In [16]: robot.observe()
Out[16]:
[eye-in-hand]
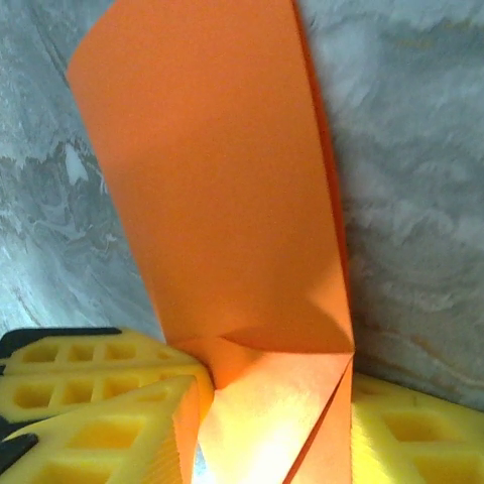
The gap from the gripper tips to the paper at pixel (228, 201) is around 4.7 cm.
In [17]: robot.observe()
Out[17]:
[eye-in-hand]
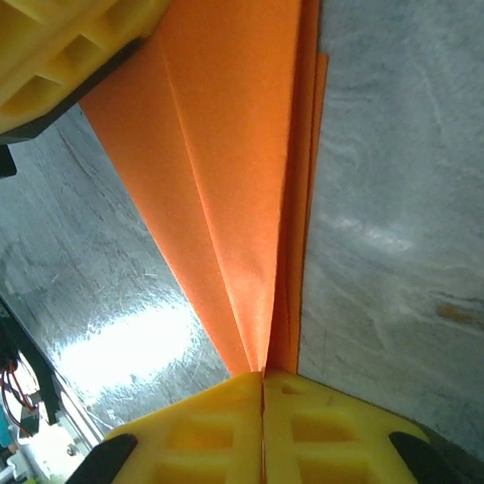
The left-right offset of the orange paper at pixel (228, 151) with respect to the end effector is 0.7 cm left.
